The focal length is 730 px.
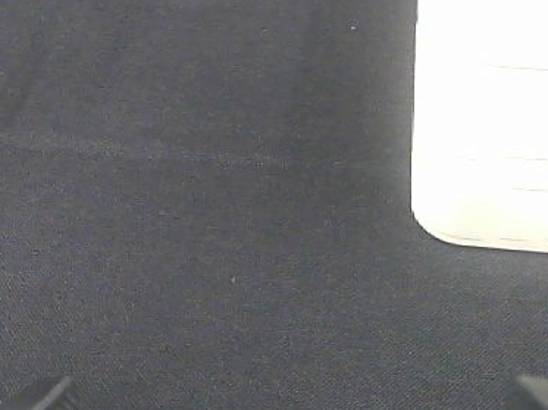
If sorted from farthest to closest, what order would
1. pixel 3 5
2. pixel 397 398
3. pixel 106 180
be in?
pixel 3 5 > pixel 106 180 > pixel 397 398

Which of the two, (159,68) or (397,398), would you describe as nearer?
(397,398)

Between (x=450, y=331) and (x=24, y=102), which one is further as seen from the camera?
(x=24, y=102)

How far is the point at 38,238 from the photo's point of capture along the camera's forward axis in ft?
1.481

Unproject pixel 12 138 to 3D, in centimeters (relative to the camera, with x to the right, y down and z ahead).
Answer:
(-17.8, -4.5, 51.0)

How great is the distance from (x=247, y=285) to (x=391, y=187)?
11.7 cm

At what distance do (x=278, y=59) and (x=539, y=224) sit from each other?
23.8 cm

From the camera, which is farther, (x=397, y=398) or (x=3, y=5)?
(x=3, y=5)

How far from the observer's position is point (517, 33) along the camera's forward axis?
0.322 meters

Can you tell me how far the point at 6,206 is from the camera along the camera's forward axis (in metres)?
0.469

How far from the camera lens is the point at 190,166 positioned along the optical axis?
48.6 centimetres

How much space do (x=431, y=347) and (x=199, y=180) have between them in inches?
7.24

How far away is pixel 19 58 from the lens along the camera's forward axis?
22.30 inches

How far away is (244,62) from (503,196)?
23.7 cm

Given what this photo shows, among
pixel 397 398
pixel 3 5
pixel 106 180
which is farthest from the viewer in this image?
pixel 3 5

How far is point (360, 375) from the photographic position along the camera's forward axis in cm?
38.2

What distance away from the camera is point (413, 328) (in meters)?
0.400

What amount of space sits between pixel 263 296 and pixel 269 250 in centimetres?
3.3

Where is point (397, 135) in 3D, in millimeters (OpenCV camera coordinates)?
(84, -47, 498)

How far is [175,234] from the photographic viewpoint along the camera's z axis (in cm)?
44.9

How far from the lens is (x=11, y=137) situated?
1.676 ft

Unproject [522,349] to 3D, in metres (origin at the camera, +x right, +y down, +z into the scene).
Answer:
(0.133, 0.077, 0.389)

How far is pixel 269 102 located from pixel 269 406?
23.2 centimetres
